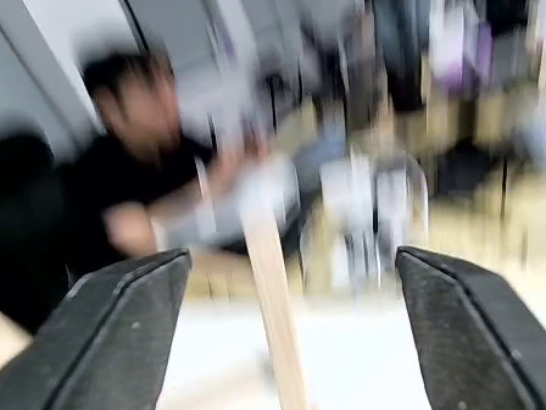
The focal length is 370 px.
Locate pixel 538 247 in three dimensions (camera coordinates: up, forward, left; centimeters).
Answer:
(-5.3, 45.2, -33.7)

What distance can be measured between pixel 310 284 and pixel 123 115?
2.089ft

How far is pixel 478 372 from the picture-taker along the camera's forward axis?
0.06 metres

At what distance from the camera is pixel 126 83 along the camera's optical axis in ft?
2.91

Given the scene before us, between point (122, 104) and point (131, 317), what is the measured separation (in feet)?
3.03

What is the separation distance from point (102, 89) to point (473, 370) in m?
0.97

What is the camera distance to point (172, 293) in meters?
0.09

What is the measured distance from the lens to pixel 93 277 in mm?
75

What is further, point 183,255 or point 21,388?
point 183,255

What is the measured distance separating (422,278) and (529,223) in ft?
1.72

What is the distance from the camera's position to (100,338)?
2.40 inches

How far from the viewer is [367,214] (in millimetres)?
530

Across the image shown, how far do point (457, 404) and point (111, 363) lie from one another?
0.06 m

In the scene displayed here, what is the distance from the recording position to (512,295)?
2.54 inches

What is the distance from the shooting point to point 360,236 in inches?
20.97

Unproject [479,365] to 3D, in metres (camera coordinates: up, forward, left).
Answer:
(-0.027, 0.058, -0.035)

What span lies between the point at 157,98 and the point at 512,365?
95.2 centimetres

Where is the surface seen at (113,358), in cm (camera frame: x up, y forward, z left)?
(-2.6, 6.4, 2.7)

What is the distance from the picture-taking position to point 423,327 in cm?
8.1
